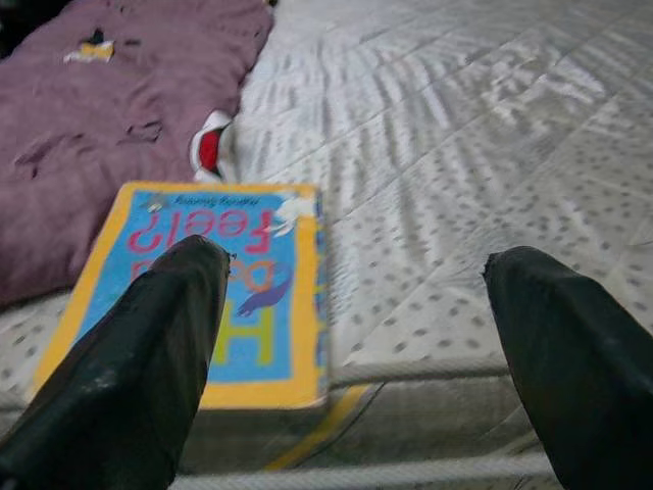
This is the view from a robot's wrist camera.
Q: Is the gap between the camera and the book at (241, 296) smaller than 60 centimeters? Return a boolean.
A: True
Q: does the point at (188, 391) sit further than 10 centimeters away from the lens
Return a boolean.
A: False
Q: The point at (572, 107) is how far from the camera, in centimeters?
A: 49.0 centimeters, roughly.
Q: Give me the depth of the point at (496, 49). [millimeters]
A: Looks like 641 millimeters.
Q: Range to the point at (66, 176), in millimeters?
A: Close to 325 millimeters.
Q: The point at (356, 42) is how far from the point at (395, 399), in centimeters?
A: I'd say 61.9 centimeters.
